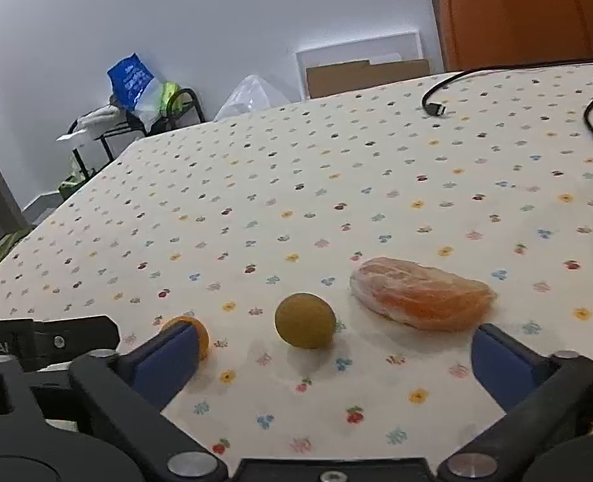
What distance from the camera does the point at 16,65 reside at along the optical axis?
2079mm

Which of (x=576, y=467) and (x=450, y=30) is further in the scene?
(x=450, y=30)

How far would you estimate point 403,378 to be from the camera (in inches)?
7.31

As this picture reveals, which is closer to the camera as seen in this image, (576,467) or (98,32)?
(576,467)

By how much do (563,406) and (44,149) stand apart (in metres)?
2.750

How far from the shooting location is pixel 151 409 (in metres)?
0.073

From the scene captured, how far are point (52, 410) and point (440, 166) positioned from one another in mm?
286

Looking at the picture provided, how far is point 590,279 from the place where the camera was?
191 mm

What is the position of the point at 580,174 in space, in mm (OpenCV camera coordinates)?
(173, -39, 254)

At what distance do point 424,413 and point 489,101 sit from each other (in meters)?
0.307

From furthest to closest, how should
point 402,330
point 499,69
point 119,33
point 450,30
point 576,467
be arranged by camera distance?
point 119,33 > point 450,30 > point 499,69 > point 402,330 > point 576,467

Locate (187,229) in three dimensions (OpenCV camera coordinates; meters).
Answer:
(-0.080, -0.008, 0.347)

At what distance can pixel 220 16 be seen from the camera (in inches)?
65.42

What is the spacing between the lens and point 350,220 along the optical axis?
292 millimetres

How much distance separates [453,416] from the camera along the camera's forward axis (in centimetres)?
16.3

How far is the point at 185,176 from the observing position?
435mm

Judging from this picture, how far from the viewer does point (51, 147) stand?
7.622 ft

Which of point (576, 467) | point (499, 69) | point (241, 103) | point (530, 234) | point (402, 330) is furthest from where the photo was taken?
point (241, 103)

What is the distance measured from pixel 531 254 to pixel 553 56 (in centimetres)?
43.2

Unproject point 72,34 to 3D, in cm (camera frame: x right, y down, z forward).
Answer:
(-105.2, -92.5, 188.2)

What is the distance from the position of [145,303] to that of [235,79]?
1.670 metres

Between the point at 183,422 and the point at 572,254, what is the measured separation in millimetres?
200

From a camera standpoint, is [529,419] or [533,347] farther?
[533,347]
